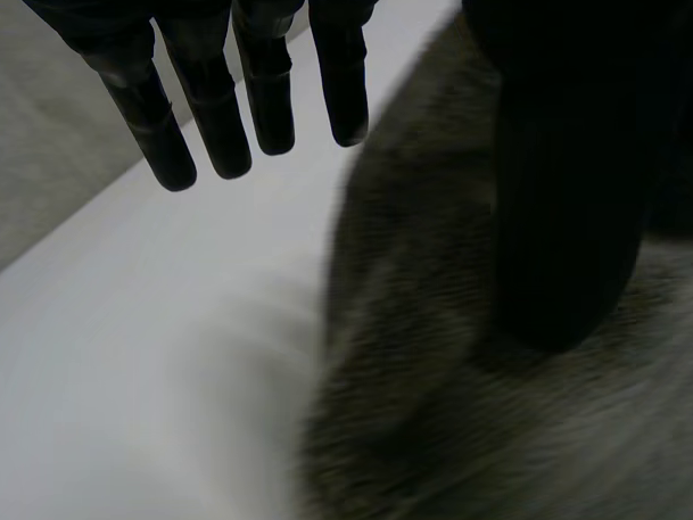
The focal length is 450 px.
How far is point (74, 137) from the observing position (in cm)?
56.4

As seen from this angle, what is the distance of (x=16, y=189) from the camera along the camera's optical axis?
529 mm

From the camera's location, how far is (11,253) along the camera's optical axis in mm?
532

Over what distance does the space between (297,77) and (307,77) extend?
0.80 inches

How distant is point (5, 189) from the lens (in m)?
0.521

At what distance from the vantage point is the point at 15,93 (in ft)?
1.688

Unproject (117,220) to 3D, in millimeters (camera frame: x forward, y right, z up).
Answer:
(510, -263, 46)

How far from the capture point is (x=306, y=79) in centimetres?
61.3

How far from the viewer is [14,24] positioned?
50.4 centimetres

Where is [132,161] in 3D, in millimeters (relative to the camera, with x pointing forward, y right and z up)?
(618, -298, 138)

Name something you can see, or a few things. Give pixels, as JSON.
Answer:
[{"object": "towel", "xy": [436, 418]}]

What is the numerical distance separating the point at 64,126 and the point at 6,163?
0.079 m

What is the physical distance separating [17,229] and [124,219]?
14.8 centimetres

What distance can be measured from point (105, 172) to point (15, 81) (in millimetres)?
136

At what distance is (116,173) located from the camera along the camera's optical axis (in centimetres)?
60.6
